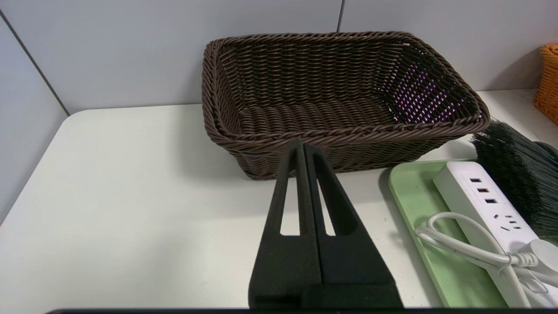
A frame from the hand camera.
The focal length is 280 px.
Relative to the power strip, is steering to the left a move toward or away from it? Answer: away from
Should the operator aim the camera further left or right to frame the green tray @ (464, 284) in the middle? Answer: right
